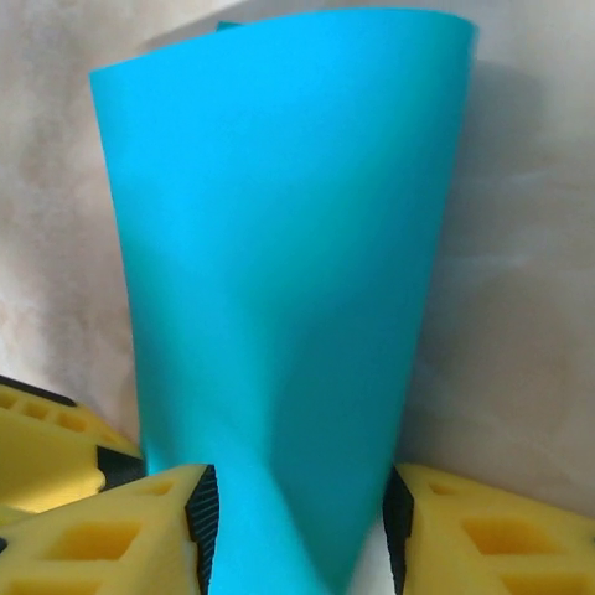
Where is the teal paper at <280, 149> relative to my fingertips, in my own frame?
(A) 0.4 cm to the left, then 6.0 cm up, then 1.7 cm forward (B) 0.4 cm to the left, then 6.0 cm down, then 1.7 cm forward
A
